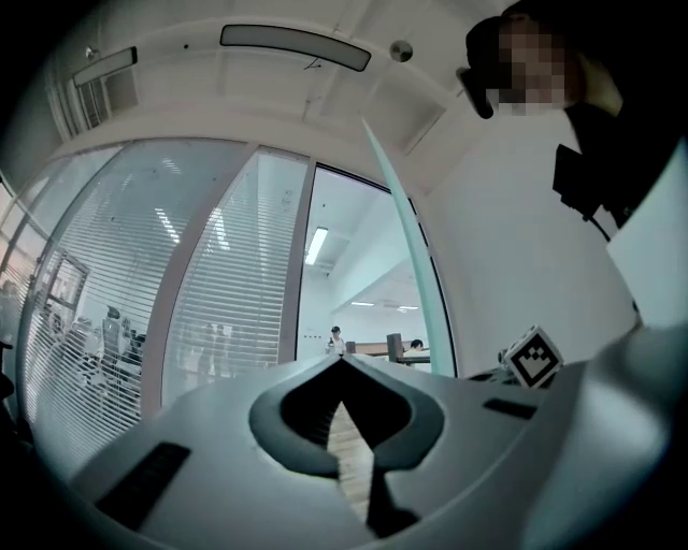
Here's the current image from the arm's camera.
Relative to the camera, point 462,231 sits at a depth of 112.7 centimeters.
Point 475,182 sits 101.0 centimeters from the camera.
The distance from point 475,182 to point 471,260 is 67.4 centimeters.
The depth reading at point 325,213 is 312.6 centimeters.
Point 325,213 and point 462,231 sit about 256.4 centimeters from each other.
